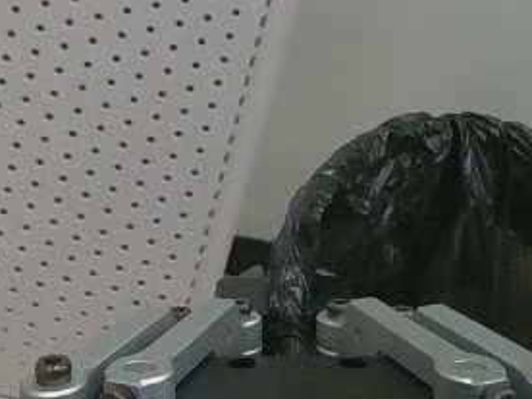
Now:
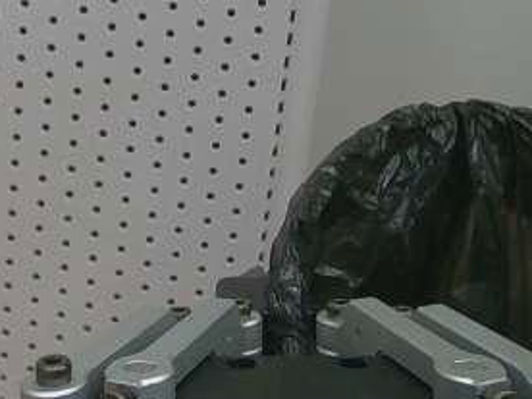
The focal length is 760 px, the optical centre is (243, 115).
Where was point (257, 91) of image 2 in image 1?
[231, 61]
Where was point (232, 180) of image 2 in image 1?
[199, 137]
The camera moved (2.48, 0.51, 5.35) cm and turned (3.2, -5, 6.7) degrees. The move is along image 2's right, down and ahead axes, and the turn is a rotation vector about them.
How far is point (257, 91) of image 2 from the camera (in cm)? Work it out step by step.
Same point in image 1: (231, 61)
Lens distortion: small
Corrected for the turn = (231, 61) rotated by (-3.2, 5, -6.7) degrees = (293, 101)
Disparity in x = 293 - 257 = 36 px
Pixels from centre = 293 - 243 = 50 px
Depth = (focal length * move right - pixels from centre * move ahead) / disparity = (760 * 2.48 - 50 * 5.35) / 36 = (1884.8 - 267.5) / 36 = 1617.3 / 36 = 44.9 cm
